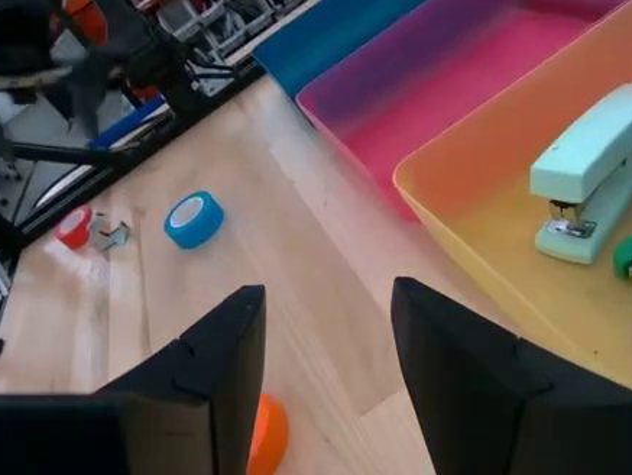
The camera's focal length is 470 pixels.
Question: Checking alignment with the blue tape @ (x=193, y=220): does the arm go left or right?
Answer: left

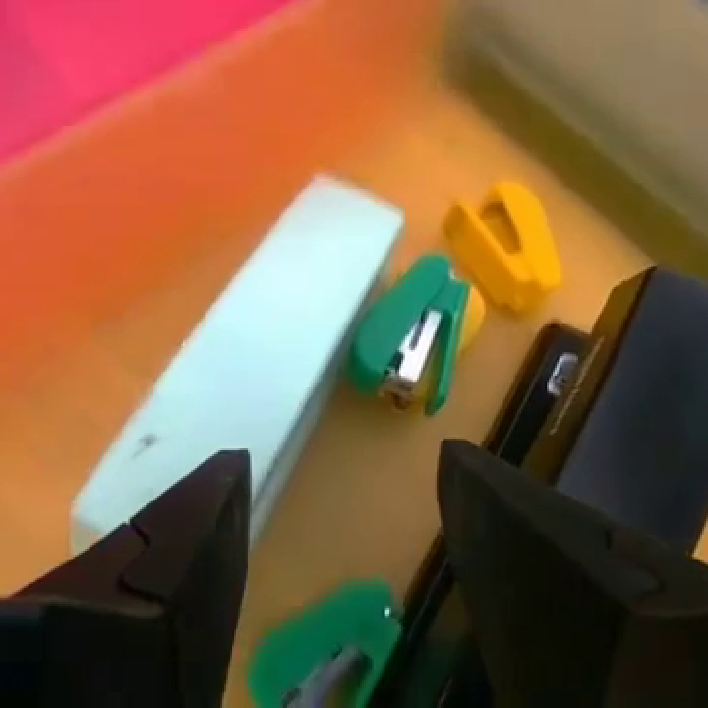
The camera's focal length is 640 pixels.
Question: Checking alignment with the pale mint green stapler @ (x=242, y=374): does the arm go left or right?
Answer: left

